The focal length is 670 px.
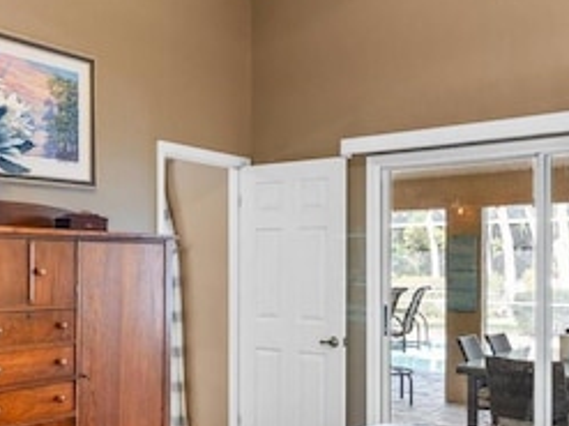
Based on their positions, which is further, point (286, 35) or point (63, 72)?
point (286, 35)

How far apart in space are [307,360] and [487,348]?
1.11 metres

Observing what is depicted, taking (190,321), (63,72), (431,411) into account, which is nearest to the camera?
(63,72)

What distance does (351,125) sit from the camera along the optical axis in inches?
170

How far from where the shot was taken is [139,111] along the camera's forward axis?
386cm

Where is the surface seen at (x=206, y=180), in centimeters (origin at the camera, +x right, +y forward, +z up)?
(-59, 493, 22)

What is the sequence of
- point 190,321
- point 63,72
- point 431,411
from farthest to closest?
point 190,321 > point 431,411 > point 63,72

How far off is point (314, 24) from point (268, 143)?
826mm

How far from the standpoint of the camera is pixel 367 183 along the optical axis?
168 inches

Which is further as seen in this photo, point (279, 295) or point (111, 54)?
point (279, 295)

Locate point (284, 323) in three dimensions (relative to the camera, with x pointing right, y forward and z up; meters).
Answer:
(-0.01, 4.42, -0.75)

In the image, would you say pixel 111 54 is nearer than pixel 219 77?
Yes

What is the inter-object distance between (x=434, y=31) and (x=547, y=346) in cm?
191

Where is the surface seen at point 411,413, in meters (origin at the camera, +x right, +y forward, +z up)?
(0.78, 4.09, -1.25)

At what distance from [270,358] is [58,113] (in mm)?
2128

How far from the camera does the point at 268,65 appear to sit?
469cm

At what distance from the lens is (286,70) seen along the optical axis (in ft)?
15.1

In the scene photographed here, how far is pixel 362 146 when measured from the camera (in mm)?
4204

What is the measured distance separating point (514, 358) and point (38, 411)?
2603mm

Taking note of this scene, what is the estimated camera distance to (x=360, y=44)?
14.2 feet

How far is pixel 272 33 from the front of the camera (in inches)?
185

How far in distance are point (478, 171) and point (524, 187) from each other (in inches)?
10.9

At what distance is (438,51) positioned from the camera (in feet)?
13.3
